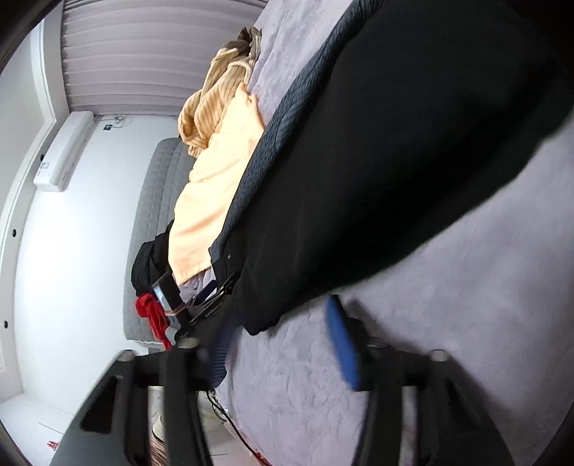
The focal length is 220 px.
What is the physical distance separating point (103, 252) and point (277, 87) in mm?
1686

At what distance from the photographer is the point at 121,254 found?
1.326 m

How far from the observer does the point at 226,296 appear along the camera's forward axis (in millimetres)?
331

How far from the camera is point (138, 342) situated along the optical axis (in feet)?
3.951

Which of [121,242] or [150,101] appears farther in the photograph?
[150,101]

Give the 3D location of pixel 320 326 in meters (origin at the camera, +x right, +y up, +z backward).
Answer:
(0.029, -0.060, -0.154)

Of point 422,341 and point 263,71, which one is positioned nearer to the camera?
point 422,341

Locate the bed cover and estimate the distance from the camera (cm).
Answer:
[448, 286], 7.5 cm

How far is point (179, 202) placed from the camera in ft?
2.736

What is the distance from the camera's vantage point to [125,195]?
57.03 inches

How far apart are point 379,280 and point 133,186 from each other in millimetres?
1949

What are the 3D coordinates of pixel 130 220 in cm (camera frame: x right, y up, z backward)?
(-115.9, 19.0, -142.2)

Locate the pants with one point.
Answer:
(377,161)

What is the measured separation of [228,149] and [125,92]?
1982 mm

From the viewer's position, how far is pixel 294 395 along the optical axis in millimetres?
166

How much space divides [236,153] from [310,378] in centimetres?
42.2

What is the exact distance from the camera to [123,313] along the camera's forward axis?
3.812 ft

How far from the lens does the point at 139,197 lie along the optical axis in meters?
1.493

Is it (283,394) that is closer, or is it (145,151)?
(283,394)
